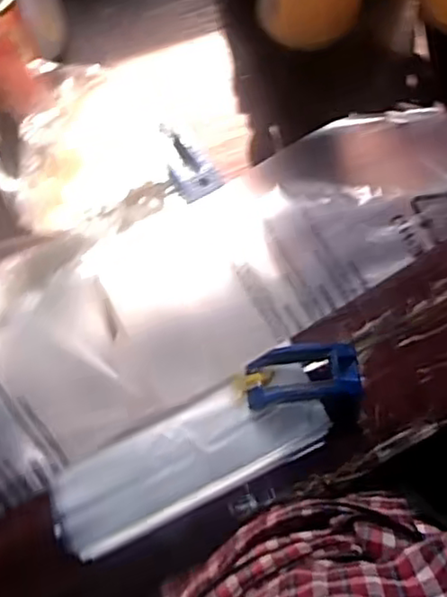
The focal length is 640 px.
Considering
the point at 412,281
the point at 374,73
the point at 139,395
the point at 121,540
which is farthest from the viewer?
the point at 374,73

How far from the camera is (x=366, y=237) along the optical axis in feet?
1.845

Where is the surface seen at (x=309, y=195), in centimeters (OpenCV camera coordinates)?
(7.8, -9.3, 57.0)

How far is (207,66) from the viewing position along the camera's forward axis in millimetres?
864

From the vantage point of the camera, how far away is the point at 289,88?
0.854m

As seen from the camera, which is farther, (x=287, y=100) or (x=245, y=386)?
(x=287, y=100)

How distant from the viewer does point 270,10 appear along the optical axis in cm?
77.4

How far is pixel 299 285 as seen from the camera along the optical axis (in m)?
0.564

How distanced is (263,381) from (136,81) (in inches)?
17.19

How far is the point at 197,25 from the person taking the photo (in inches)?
34.75

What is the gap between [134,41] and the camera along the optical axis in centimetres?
86.8

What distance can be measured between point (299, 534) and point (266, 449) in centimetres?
15.5

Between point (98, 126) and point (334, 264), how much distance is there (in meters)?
0.407

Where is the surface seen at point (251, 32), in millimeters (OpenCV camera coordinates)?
(39, -375, 865)

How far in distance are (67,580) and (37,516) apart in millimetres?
92

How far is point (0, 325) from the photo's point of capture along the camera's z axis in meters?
0.743

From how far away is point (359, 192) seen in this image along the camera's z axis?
566mm

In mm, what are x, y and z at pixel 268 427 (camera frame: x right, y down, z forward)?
(51, 141, 731)

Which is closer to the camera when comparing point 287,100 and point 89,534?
point 89,534

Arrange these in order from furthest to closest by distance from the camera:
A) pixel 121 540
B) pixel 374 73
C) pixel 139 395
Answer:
1. pixel 374 73
2. pixel 121 540
3. pixel 139 395

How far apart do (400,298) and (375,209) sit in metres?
0.242

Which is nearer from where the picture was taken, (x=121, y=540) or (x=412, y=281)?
(x=121, y=540)

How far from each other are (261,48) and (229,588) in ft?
2.173
